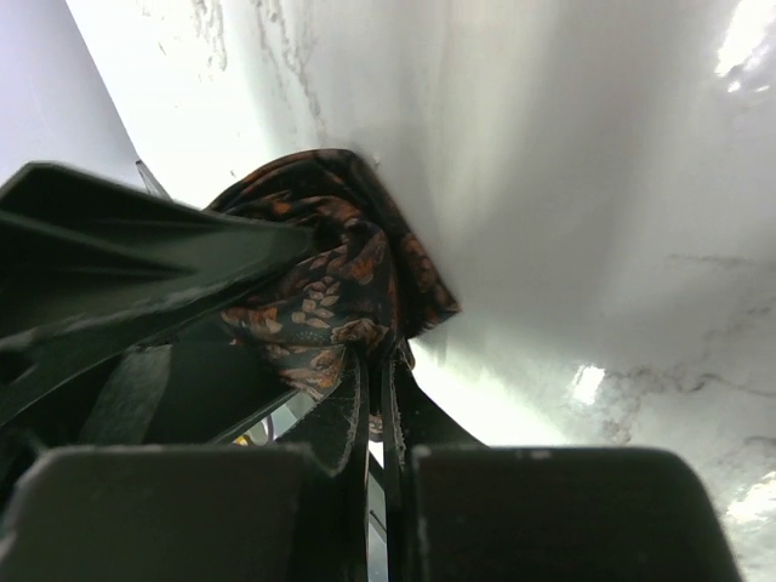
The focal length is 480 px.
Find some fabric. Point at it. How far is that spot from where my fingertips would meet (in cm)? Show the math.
Where the fingertips would meet: pixel (378, 358), depth ≈ 14.9 cm
Fabric: pixel (370, 290), depth ≈ 13.3 cm
Forward = object depth - fingertip depth = 13.3 - 14.9 = -1.6 cm
Right of the fingertips ≈ -0.2 cm
Down from the fingertips ≈ -2.1 cm
Straight-line distance = √(forward² + right² + down²) = √((-1.6)² + (-0.2)² + (-2.1)²) = 2.6 cm
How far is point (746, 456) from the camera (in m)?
0.082
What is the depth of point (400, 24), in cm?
10.2
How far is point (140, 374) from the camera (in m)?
0.175
